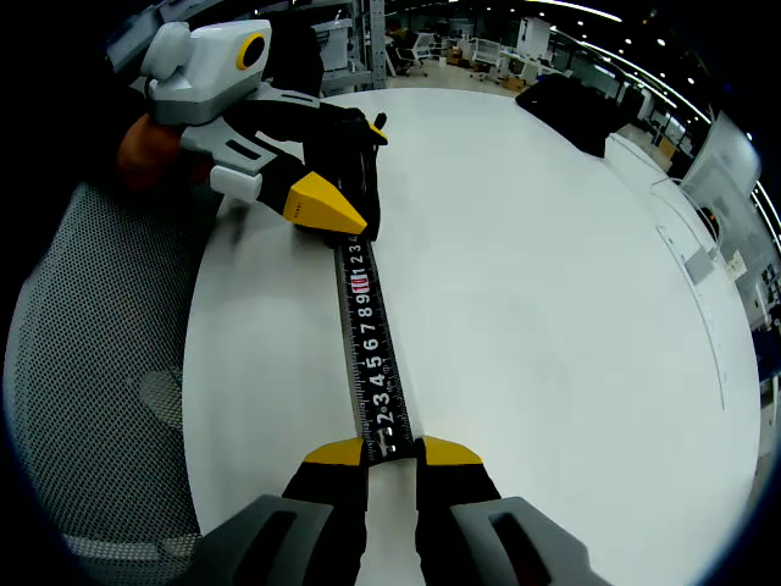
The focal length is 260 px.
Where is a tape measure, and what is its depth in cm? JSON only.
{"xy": [372, 369], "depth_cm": 12.2}
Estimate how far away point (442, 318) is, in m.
0.157
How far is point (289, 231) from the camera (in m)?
0.192
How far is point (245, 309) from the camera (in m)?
0.161
